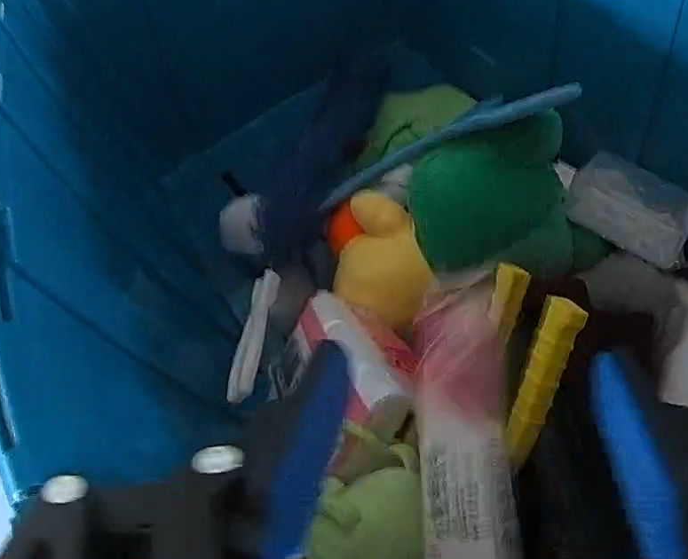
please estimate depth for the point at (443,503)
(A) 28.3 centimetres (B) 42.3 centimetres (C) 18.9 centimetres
(C)
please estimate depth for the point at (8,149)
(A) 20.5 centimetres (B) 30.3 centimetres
(A)
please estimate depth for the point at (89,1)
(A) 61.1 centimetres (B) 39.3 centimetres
(B)
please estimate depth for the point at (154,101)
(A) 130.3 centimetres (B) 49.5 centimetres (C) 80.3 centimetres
(B)
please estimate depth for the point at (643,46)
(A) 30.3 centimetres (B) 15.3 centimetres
(A)
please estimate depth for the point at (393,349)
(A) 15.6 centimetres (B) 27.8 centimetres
(B)
